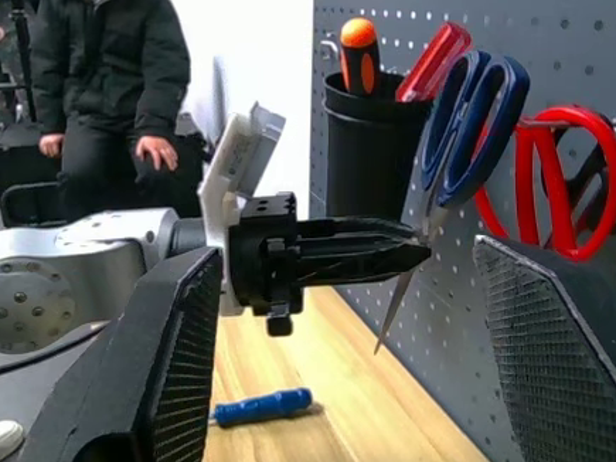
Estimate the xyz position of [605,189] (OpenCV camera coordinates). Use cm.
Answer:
(15.0, -2.1, 28.3)

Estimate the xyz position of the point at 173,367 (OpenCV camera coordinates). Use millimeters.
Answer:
(-17, 17, 70)

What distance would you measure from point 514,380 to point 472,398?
425 mm

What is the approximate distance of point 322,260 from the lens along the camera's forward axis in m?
0.293

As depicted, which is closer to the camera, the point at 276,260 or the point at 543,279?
the point at 543,279

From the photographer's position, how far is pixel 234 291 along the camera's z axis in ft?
0.989

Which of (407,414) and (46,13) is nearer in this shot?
(407,414)

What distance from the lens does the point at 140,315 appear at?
7.4 centimetres

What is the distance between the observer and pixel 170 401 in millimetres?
68

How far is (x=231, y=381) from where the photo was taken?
21.32 inches

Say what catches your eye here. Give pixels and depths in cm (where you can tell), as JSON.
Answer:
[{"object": "seated person", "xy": [108, 44]}, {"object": "blue-handled screwdriver", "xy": [265, 406], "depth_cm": 49.4}]

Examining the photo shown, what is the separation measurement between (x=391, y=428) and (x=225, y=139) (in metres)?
0.326

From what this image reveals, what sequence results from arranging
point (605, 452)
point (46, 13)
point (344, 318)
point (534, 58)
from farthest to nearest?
point (46, 13) > point (344, 318) > point (534, 58) > point (605, 452)

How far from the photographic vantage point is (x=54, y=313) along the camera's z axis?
0.944 ft

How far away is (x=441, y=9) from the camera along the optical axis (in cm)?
43.7

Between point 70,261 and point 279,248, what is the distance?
0.107m

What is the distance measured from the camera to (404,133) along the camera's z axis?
0.391m

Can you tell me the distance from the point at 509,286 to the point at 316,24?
644 mm
